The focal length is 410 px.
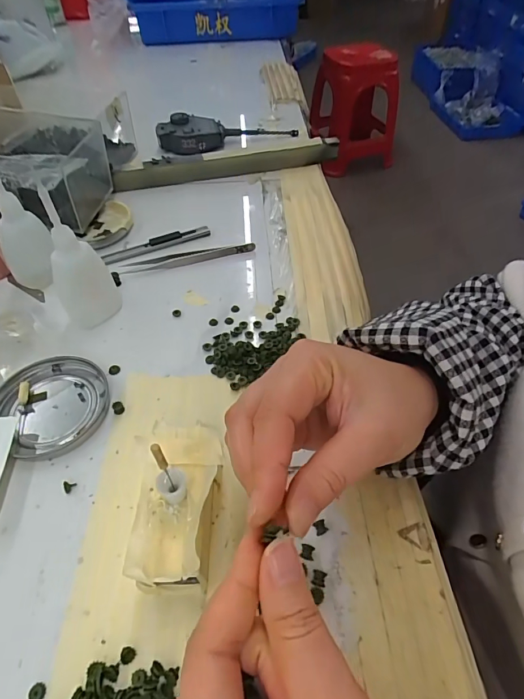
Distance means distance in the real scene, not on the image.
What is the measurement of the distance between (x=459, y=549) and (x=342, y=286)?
220 mm

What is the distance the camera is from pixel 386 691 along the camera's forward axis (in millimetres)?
187

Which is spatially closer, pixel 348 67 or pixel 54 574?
pixel 54 574

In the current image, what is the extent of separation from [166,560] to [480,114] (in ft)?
9.496

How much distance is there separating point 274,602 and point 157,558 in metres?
0.075

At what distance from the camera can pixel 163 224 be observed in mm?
517

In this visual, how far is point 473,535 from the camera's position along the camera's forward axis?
28.5 centimetres

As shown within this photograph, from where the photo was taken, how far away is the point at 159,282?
367 mm

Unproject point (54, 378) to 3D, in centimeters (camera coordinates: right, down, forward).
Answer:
(-15.4, 2.2, 30.1)

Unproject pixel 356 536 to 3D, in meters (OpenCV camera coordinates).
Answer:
(0.054, 0.106, 0.231)

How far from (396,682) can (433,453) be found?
0.107 m

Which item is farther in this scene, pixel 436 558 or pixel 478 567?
pixel 478 567

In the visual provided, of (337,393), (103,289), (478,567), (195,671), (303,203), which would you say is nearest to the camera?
(195,671)

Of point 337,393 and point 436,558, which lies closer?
point 337,393

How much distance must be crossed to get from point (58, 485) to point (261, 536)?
6.19 inches

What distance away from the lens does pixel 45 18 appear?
0.869 m

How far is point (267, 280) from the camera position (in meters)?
0.373

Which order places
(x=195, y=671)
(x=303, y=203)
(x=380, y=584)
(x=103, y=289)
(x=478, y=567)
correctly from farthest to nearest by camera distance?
1. (x=303, y=203)
2. (x=103, y=289)
3. (x=478, y=567)
4. (x=380, y=584)
5. (x=195, y=671)

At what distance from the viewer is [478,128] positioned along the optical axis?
90.36 inches

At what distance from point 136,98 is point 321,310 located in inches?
37.65

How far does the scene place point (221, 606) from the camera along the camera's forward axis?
13.9 centimetres

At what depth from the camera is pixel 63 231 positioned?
0.950ft

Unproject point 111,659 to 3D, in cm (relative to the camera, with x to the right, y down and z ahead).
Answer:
(-7.2, 14.8, 19.4)
